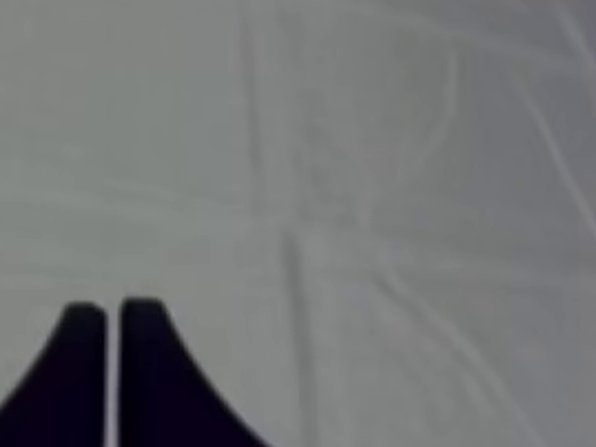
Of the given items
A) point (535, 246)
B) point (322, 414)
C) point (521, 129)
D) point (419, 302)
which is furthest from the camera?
point (521, 129)

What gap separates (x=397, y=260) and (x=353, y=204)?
3.3 centimetres

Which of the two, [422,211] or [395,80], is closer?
[422,211]

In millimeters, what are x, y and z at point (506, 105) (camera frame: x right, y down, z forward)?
(121, -66, 482)

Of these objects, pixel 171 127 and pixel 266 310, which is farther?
pixel 171 127

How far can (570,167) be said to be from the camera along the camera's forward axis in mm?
470

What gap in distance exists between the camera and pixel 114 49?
1.301ft

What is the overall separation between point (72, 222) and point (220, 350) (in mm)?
76

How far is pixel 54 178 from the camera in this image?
337mm

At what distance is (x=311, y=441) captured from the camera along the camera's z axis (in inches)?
12.01

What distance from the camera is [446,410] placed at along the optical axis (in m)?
0.336

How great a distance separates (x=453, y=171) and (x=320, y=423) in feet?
0.555

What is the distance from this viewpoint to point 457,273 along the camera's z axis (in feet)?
1.266

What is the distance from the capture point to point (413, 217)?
0.398m

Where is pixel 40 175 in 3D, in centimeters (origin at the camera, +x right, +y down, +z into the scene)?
(-10.3, -1.9, 33.6)

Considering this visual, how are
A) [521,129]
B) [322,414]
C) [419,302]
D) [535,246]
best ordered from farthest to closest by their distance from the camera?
[521,129], [535,246], [419,302], [322,414]

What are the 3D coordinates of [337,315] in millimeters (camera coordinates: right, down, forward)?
(16, 37, 347)

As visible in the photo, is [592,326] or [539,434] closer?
[539,434]

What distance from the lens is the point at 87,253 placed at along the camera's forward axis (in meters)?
0.320

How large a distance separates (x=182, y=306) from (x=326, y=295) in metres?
0.062

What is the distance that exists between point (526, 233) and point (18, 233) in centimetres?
24.5

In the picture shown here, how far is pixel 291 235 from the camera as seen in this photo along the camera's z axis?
1.191 ft

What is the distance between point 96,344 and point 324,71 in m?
0.361
